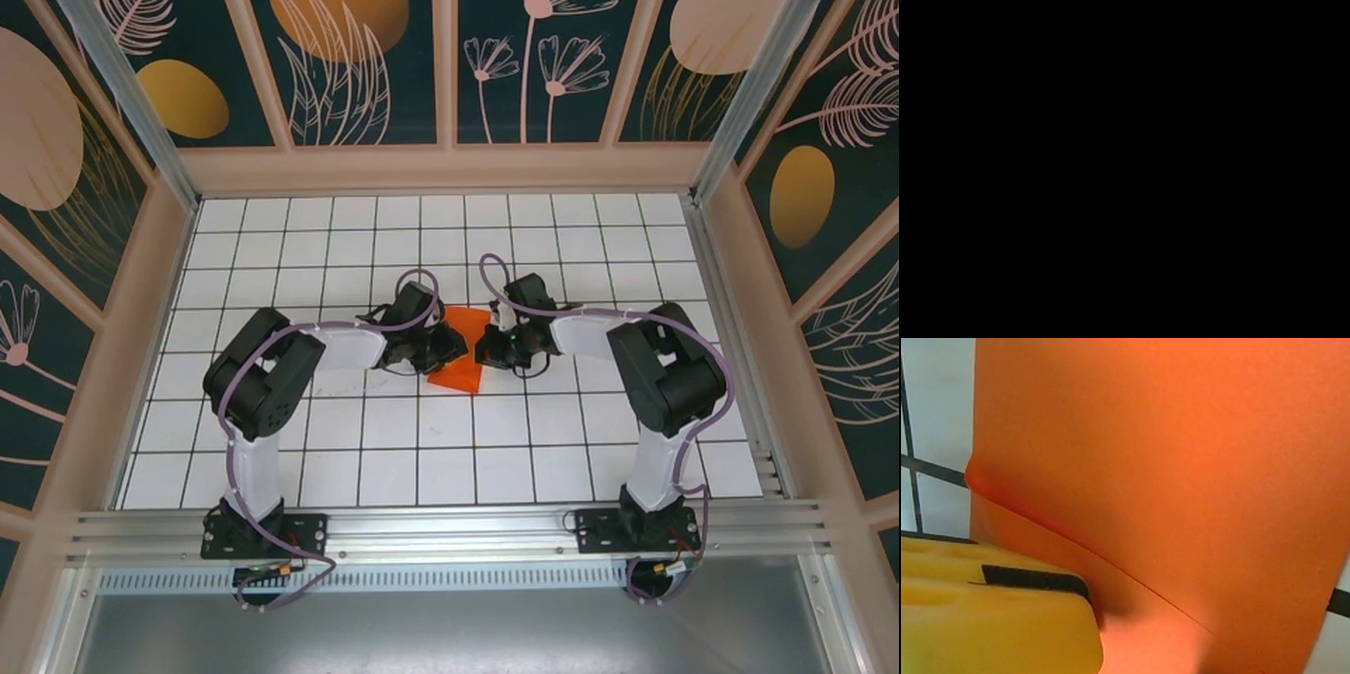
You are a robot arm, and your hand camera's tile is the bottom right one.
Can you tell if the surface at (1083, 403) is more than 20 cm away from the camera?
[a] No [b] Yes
[a] No
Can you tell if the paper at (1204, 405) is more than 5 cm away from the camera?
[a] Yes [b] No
[a] Yes
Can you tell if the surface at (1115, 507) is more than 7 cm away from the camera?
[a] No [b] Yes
[b] Yes
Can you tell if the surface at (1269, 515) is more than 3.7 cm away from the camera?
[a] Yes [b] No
[a] Yes
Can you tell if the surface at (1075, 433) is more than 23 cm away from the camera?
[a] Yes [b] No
[b] No
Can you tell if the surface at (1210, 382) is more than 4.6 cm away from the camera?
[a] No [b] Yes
[b] Yes
